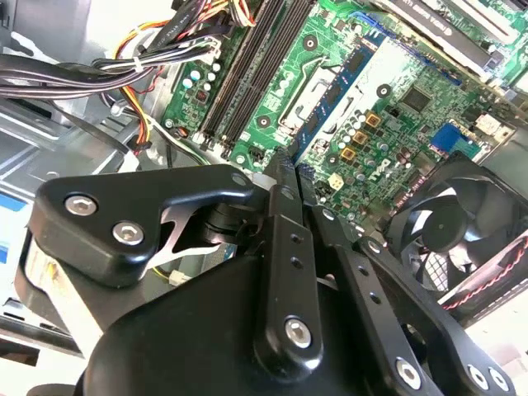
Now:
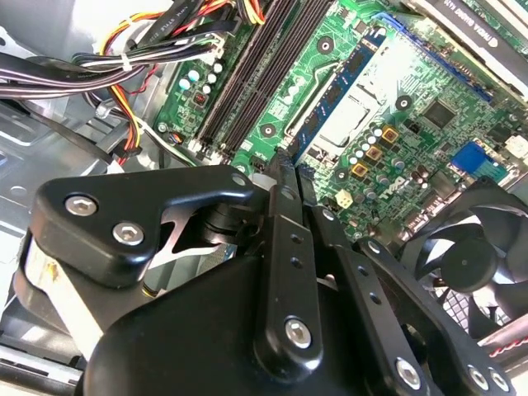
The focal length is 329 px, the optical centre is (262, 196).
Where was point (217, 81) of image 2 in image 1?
[216, 79]
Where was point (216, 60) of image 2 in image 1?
[214, 60]
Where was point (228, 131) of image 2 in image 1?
[228, 124]
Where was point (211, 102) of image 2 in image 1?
[212, 98]
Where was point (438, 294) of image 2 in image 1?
[422, 260]
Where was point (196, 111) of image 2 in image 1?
[199, 107]
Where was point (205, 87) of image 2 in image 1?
[205, 85]
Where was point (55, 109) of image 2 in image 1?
[76, 109]
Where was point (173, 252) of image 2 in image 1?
on the gripper
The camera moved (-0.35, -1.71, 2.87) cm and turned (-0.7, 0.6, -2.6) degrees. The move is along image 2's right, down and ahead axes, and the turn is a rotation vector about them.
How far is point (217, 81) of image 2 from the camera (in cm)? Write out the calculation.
Same point in image 1: (216, 79)
Lens distortion: small
With the camera's turn undone = (216, 79) rotated by (0.7, -0.6, 2.6) degrees = (218, 72)
Disparity in y = 72 - 81 = -9 px, too small to triangulate
Depth by eye ≈ 23.8 cm
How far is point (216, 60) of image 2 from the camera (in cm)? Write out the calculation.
Same point in image 1: (214, 60)
Lens distortion: small
With the camera's turn undone = (214, 60) rotated by (0.7, -0.6, 2.6) degrees = (217, 53)
Disparity in y = 53 - 60 = -7 px, too small to triangulate
Depth by eye ≈ 22.5 cm
